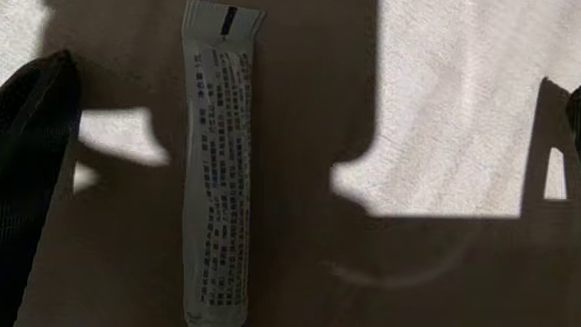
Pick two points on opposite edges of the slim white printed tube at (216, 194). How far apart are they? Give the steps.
True span ≈ 1.3 cm
Edges: (185, 193), (248, 196)
Span in pixels = √((248 − 185)² + (196 − 193)²) = 63 px
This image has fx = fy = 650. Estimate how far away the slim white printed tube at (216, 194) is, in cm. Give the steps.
Distance from the camera = focal length × true span / span in pixels = 650 × 1.3 / 63 = 13.4 cm
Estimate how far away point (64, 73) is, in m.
0.11
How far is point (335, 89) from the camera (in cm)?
13.6
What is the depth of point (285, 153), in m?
0.14
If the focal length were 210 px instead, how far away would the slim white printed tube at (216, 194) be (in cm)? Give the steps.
Distance from the camera = focal length × true span / span in pixels = 210 × 1.3 / 63 = 4.3 cm
